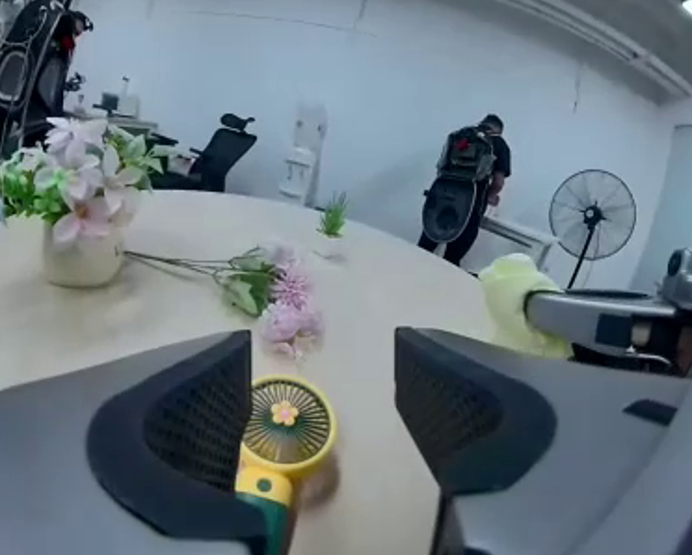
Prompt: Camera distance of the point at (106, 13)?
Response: It's roughly 195.8cm from the lens.

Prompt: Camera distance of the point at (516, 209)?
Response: It's roughly 278.5cm from the lens.

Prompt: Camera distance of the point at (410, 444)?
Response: It's roughly 26.1cm from the lens.

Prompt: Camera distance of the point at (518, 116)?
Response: It's roughly 243.2cm from the lens.

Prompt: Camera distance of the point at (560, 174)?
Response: It's roughly 262.5cm from the lens.

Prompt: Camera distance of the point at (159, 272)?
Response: It's roughly 36.6cm from the lens.

